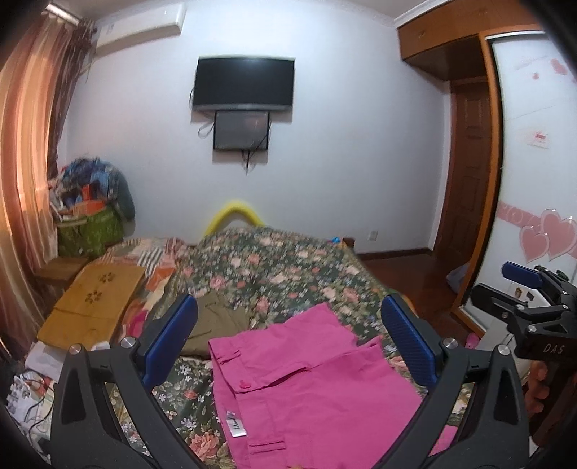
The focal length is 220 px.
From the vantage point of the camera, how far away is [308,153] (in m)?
1.650

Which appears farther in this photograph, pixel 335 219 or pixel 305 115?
pixel 335 219

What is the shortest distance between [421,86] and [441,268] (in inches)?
75.41

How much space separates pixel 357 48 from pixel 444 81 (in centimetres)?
115.3

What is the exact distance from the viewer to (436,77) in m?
1.551

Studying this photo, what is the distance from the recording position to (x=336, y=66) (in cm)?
142.8

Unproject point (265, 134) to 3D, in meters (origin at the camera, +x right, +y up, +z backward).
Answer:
(-0.173, 0.695, -1.464)

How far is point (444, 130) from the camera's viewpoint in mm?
1808

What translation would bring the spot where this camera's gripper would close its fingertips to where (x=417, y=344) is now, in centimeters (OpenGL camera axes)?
(5.5, -1.3, 5.7)

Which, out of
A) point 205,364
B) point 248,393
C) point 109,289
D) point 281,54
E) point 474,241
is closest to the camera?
point 248,393

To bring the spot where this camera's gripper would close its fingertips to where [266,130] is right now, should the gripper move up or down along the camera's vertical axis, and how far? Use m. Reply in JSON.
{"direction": "up", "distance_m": 0.762}

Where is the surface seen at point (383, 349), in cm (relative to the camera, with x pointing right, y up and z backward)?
(21.7, -27.0, -42.9)

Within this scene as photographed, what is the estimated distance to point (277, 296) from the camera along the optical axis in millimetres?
578

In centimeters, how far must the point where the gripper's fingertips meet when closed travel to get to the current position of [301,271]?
61.5

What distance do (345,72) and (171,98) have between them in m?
1.409

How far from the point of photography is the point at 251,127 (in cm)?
142.4

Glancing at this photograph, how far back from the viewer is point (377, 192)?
1.888m

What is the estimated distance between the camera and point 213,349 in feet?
1.222

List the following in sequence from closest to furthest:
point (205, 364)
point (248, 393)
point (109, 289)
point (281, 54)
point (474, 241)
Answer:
point (248, 393) < point (205, 364) < point (109, 289) < point (281, 54) < point (474, 241)

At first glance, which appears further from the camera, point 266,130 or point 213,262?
point 266,130

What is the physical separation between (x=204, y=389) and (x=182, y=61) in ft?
6.389

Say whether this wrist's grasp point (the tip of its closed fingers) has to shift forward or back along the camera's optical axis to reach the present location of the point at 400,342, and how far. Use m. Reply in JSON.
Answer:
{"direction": "back", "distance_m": 0.042}

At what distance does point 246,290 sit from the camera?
669 millimetres

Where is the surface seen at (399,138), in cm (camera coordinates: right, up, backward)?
(101.8, 87.5, -174.9)

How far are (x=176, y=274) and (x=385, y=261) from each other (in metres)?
1.918

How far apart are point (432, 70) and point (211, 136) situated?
87.62 inches
